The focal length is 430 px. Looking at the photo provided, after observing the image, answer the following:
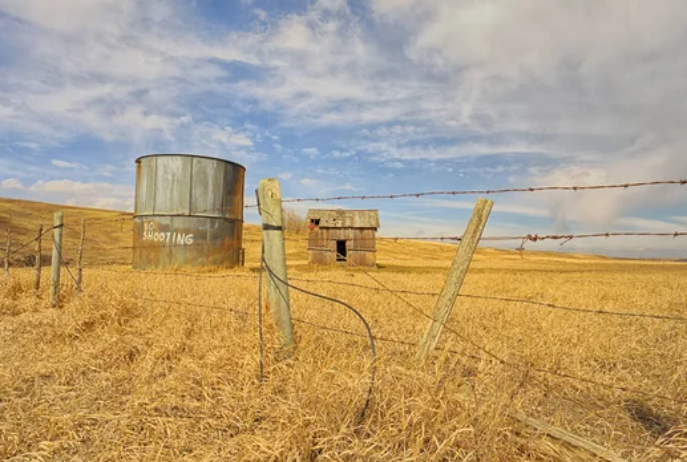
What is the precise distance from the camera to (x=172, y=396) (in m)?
3.40

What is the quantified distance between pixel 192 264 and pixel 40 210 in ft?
142

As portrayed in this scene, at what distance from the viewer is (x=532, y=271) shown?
94.5ft

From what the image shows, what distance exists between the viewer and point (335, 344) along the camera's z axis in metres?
4.50

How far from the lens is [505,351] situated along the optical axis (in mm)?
4972

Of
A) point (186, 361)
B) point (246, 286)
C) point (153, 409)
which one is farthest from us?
point (246, 286)

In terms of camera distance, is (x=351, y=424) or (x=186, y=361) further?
(x=186, y=361)

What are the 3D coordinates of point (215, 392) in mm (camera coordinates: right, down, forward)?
(-1016, 1286, 3415)

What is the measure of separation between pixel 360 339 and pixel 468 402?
2.49m

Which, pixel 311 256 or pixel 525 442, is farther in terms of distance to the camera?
pixel 311 256

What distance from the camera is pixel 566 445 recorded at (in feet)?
8.49

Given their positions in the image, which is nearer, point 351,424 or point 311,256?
point 351,424

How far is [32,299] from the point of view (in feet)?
24.8

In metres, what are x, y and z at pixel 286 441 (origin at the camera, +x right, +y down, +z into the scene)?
(-0.35, 1.27, 2.59)

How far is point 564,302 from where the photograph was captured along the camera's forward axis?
9.49 metres

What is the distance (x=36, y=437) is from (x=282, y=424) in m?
1.70

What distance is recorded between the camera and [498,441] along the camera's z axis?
2.61 metres

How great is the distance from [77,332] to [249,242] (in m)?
42.4

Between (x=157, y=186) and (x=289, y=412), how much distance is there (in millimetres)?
16344

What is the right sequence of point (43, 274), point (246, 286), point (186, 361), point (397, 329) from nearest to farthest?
point (186, 361) < point (397, 329) < point (246, 286) < point (43, 274)

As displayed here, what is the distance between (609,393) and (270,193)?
377 cm

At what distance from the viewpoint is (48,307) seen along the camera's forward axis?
7158 millimetres

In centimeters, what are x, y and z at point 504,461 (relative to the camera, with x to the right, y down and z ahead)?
(92, 132, 245)
